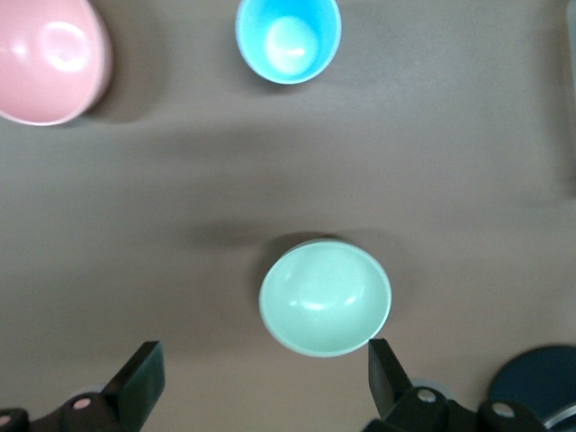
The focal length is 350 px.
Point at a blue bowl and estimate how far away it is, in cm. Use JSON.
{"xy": [327, 292], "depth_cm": 41.1}
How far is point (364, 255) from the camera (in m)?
0.371
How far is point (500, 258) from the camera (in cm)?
39.3
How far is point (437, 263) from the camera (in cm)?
39.8
